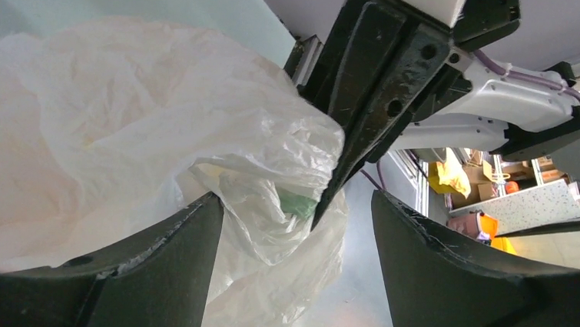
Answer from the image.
In this image, is the plastic bag near (85, 108) less than 21 centimetres from the tips of the fingers? Yes or no? Yes
